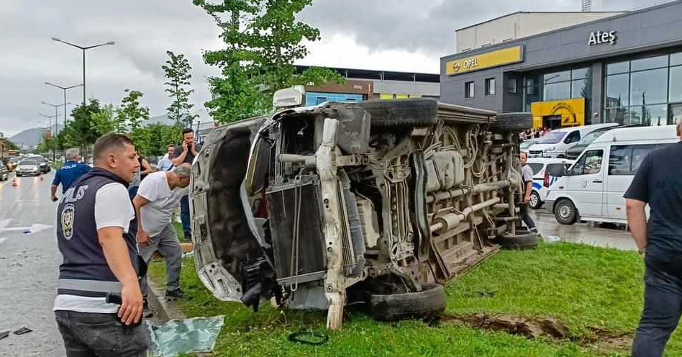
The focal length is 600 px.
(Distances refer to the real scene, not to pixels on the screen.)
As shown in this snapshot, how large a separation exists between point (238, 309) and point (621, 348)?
11.5ft

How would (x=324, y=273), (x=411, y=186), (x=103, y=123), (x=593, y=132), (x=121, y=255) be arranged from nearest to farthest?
(x=121, y=255) < (x=324, y=273) < (x=411, y=186) < (x=103, y=123) < (x=593, y=132)

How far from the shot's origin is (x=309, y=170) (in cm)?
516

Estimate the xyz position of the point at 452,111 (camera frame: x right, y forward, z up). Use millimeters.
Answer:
(1269, 6836, 763)

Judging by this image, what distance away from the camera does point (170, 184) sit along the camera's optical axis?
6.05m

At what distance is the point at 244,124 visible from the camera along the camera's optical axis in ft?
18.9

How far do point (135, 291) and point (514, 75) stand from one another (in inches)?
1489

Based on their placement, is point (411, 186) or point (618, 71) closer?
point (411, 186)

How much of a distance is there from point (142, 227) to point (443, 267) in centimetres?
329

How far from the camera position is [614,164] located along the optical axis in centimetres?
1273

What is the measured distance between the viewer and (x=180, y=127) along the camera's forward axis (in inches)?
617

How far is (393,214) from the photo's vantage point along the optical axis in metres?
5.63

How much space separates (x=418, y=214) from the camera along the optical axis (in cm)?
581

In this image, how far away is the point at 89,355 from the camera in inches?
125

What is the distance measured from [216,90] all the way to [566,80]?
1168 inches

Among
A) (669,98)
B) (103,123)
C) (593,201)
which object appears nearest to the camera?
(593,201)

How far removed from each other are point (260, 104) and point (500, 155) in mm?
4323

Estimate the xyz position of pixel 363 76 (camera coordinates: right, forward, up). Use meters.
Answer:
(2.25, 59.96, 10.10)

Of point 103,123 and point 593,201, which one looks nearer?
point 593,201

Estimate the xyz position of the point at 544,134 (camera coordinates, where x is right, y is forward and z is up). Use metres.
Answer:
(10.14, 29.89, 2.20)

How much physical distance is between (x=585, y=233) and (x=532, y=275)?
239 inches

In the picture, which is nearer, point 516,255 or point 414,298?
point 414,298

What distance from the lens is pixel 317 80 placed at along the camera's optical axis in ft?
36.2
